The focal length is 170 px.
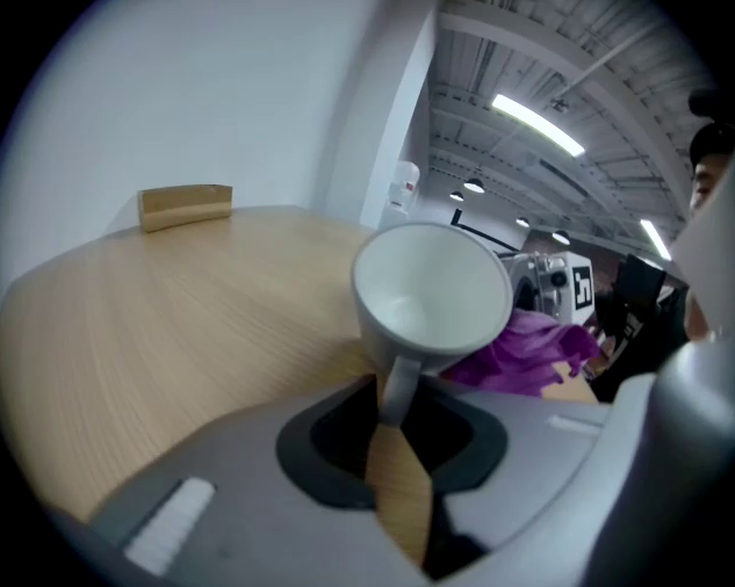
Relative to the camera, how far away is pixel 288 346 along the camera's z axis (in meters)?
0.133

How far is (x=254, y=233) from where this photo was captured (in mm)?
321

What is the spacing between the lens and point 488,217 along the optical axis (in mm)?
4119

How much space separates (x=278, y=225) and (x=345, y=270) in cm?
26.9

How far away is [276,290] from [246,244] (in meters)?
0.162

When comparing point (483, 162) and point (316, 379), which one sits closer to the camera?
point (316, 379)

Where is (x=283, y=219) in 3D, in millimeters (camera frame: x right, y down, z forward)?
(-246, -215, 461)

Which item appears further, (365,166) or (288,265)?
(365,166)

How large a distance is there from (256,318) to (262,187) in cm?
65.2

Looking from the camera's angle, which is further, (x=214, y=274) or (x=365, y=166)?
(x=365, y=166)

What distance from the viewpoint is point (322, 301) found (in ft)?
0.643

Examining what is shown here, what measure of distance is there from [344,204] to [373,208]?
0.236m

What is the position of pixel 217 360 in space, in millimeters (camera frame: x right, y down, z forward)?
(-110, 49, 102)

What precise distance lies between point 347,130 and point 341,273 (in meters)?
1.015

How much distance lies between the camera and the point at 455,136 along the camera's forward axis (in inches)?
106.61

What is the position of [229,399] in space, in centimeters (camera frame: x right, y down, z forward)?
(-8.8, 6.7, 8.4)

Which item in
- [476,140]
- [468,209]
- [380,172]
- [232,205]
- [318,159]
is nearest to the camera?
[232,205]

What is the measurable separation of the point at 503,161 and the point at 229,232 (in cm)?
509.6

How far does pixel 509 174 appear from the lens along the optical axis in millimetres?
2823

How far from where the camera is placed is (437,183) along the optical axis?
164.63 inches

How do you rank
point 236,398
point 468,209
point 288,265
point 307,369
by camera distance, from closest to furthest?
point 236,398, point 307,369, point 288,265, point 468,209

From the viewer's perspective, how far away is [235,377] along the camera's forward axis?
97 mm

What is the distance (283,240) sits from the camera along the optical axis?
32.5cm
